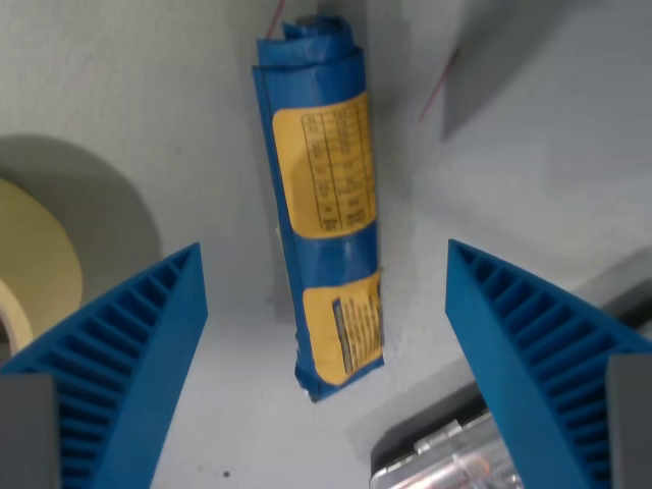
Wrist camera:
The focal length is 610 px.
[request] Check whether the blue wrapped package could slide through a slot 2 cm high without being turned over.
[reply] No.
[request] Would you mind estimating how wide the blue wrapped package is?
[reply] About 3.8 cm.
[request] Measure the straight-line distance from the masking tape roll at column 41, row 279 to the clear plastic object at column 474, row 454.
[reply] roughly 20.8 cm
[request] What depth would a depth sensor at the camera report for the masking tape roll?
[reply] It's about 23.7 cm away.
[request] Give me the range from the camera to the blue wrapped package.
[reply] Maybe 20.7 cm.
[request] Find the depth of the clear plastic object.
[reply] The clear plastic object sits about 29.6 cm away.
